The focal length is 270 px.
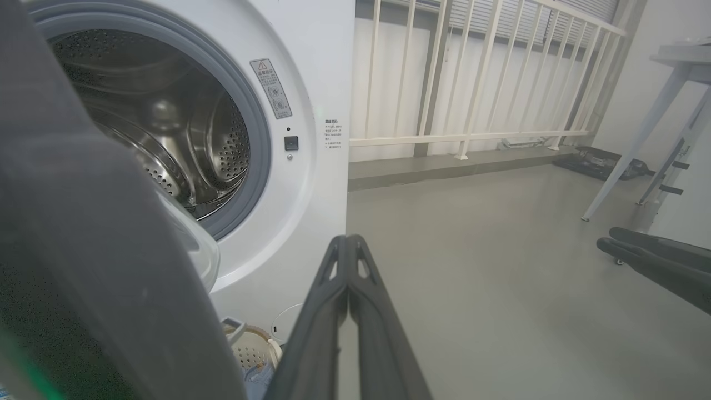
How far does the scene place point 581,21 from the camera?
1585 mm

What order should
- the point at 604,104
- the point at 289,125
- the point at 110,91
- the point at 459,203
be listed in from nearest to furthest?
1. the point at 289,125
2. the point at 110,91
3. the point at 459,203
4. the point at 604,104

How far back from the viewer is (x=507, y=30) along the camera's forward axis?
1398mm

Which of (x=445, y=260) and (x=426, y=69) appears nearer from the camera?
(x=445, y=260)

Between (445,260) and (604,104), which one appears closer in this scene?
(445,260)

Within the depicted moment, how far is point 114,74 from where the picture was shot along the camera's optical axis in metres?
0.486

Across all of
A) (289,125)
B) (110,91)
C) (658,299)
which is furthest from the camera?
(658,299)

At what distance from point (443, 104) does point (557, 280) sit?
107.8 centimetres

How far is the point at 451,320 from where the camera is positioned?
0.696 meters

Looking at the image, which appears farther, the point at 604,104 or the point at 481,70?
the point at 604,104

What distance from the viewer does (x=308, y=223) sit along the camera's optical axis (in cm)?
47.4

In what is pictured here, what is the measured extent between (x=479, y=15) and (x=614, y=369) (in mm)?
1471

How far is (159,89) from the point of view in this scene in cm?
55.2

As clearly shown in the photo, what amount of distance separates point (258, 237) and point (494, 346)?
1.927ft

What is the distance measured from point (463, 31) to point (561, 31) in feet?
2.466

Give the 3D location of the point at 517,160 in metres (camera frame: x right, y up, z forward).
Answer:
(1.073, 0.224, 1.804)

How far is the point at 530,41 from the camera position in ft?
4.918

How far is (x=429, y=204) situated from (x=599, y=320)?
0.729 m

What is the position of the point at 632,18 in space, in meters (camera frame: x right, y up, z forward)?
(1.912, 1.223, 1.761)

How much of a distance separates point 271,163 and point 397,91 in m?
1.208

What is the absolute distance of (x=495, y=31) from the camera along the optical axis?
4.431 ft

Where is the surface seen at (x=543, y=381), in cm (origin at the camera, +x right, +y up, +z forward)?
(39.5, -39.3, 56.1)

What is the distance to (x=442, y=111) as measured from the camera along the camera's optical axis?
1.589 meters
